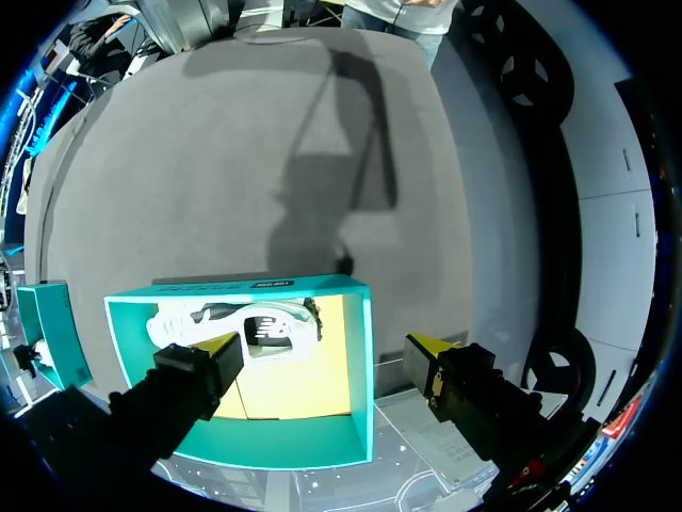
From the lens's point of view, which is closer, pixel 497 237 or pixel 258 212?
pixel 258 212

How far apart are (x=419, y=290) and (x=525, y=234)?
159.5 cm

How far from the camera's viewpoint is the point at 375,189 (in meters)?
0.380

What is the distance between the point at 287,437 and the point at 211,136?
57.8 centimetres

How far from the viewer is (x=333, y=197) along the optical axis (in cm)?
37.1

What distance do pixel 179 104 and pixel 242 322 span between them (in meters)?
0.476

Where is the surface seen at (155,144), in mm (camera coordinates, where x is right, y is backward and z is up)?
(-375, -320, 233)

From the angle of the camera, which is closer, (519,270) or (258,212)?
(258,212)

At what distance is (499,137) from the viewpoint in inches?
49.06

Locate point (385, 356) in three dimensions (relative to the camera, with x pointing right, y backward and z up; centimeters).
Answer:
(9.8, -38.9, -19.2)

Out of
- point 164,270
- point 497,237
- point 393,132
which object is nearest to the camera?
point 164,270

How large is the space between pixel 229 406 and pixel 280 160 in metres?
0.481

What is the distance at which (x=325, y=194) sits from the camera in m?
0.369

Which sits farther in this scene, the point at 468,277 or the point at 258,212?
the point at 468,277

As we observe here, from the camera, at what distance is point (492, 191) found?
48.27 inches

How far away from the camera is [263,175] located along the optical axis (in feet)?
1.165

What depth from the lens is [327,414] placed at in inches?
14.42

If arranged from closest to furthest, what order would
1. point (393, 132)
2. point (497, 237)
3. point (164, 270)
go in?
point (164, 270) < point (393, 132) < point (497, 237)

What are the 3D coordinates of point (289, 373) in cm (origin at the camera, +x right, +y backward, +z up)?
(-7.9, -36.0, -21.2)

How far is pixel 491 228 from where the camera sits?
1.220 metres

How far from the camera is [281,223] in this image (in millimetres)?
361

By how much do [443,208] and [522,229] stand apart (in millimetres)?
1493

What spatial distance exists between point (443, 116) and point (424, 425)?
1.985ft
